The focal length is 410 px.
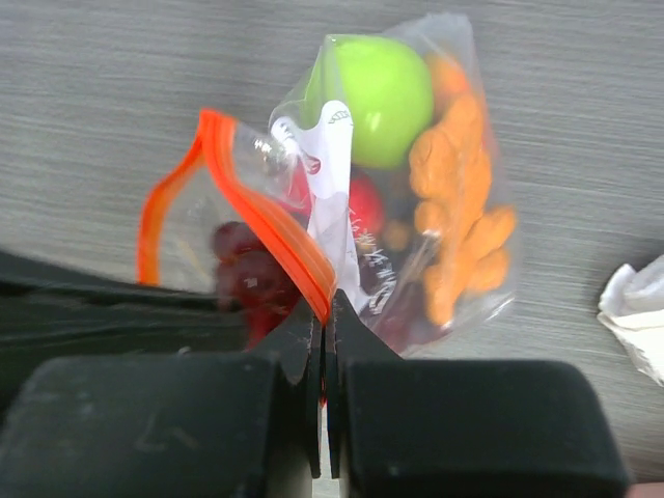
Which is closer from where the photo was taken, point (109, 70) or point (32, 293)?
point (32, 293)

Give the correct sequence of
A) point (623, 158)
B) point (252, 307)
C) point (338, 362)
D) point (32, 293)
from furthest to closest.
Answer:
point (623, 158) > point (252, 307) > point (32, 293) > point (338, 362)

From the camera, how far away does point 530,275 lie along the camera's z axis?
326 mm

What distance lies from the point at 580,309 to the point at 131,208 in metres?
0.383

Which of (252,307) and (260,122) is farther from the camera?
(260,122)

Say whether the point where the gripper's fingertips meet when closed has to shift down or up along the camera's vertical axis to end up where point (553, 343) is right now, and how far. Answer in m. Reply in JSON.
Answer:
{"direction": "down", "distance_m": 0.059}

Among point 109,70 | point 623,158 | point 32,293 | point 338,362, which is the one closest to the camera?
point 338,362

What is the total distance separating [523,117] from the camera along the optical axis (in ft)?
1.059

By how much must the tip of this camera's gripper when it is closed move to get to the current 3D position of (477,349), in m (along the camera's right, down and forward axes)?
(0.120, 0.064, 0.181)

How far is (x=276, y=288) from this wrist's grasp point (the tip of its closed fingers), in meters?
0.018

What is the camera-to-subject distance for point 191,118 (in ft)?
1.121

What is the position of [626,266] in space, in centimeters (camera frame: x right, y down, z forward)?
(23.1, 1.4, 31.7)

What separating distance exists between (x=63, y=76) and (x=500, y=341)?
0.434 metres

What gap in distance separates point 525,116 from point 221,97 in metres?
0.249

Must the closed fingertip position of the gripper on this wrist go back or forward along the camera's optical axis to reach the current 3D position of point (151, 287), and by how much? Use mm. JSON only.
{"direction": "back", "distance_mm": 18}

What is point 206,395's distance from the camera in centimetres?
3.3

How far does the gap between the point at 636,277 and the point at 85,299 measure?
360mm

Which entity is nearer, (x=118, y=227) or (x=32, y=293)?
(x=32, y=293)

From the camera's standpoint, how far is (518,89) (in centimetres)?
32.2

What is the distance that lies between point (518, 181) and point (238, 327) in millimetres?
271

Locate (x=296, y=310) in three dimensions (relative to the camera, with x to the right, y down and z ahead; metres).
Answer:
(-0.011, 0.018, 0.115)

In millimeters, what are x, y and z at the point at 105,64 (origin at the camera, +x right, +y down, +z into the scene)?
(-196, -158, 346)

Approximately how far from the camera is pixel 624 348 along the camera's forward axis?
12.65 inches

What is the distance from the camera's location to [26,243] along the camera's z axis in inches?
13.98

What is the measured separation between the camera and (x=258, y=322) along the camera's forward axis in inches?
5.82

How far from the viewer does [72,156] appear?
35.0 centimetres

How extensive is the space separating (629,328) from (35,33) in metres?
0.531
